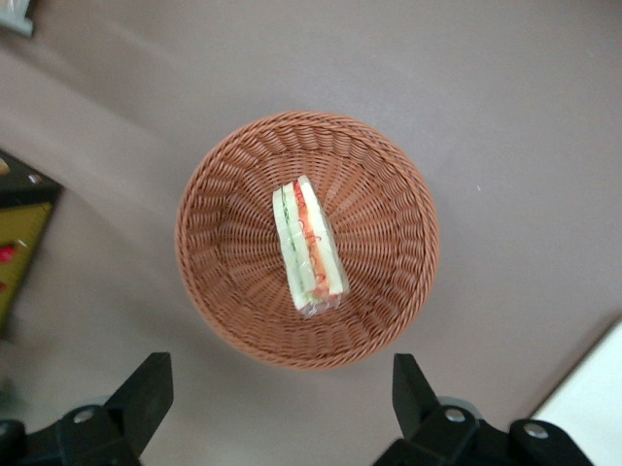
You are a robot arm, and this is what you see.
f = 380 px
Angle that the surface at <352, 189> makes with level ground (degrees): 7°
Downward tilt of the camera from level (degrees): 79°
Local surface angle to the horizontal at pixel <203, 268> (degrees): 60°
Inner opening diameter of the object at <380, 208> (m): 0.27 m
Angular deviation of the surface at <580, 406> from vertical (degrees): 88°
